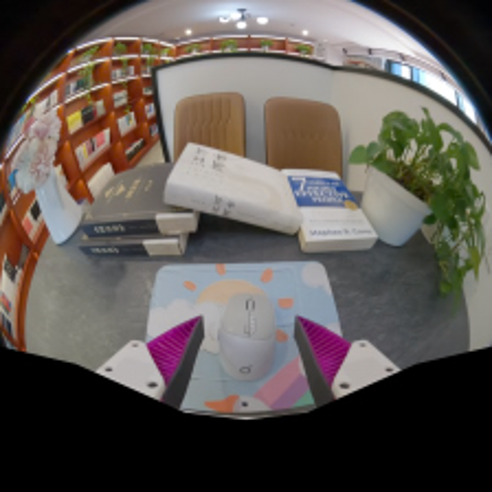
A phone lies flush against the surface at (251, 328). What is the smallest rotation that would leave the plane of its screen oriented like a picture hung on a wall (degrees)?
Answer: 73
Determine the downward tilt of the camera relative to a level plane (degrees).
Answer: 52
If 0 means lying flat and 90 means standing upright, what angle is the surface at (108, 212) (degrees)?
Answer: 2
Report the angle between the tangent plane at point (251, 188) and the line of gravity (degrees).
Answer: 68
